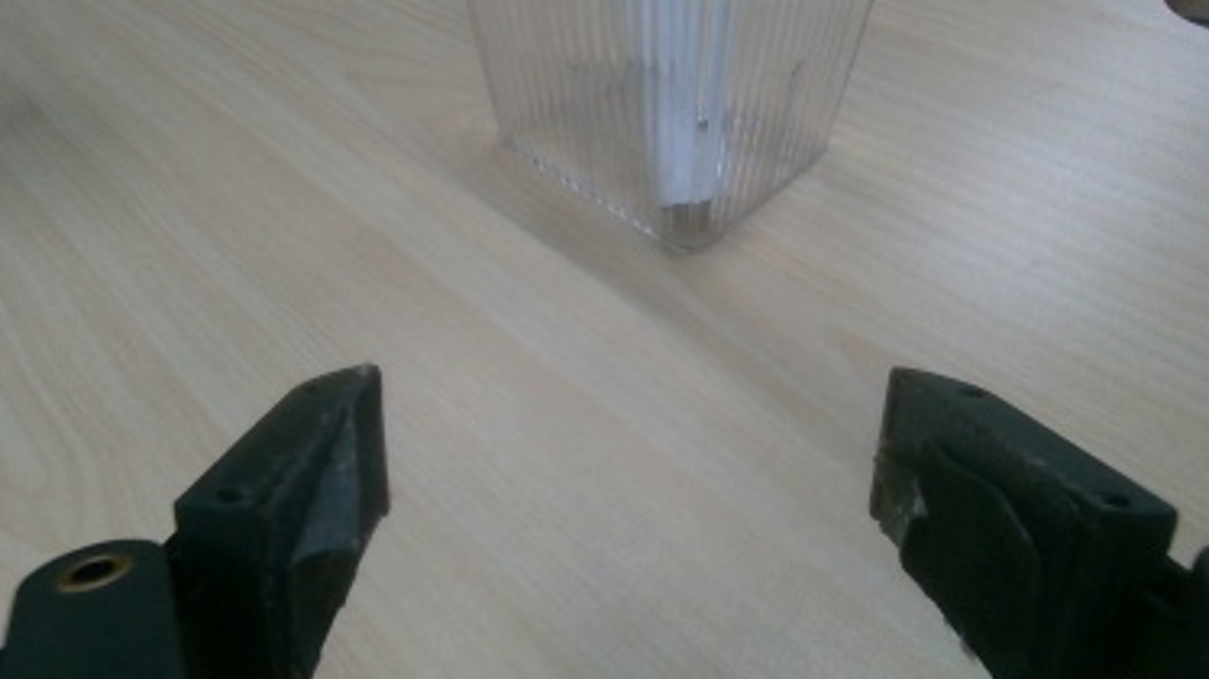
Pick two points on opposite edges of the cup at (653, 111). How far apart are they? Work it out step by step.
True span ~ 11.8 cm
Opposite edges: (496, 111), (835, 111)
Span in pixels = 835 - 496 = 339 px
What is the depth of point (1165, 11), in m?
0.295
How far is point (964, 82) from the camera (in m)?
0.277
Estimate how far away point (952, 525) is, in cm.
8.1
